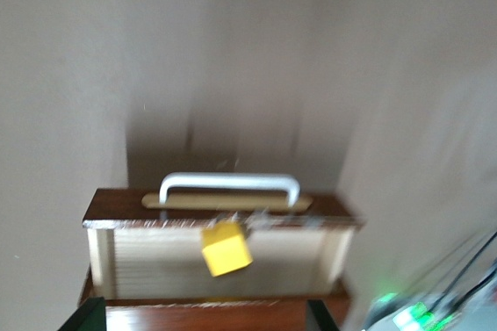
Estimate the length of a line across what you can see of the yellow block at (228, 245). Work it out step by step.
Physical span ≈ 5.4 cm
Opposite edges: (203, 255), (244, 240)
Apparent span = sqrt((244 - 203)^2 + (255 - 240)^2) = 44 px
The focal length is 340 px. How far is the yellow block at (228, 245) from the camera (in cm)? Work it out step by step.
Distance = focal length * physical span / apparent span = 340 * 5.4 / 44 = 41.7 cm
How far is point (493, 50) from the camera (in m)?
0.518
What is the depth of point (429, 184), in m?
0.628
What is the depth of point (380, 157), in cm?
58.6
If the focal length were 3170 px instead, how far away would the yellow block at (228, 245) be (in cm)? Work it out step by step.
Distance = focal length * physical span / apparent span = 3170 * 5.4 / 44 = 389.0 cm
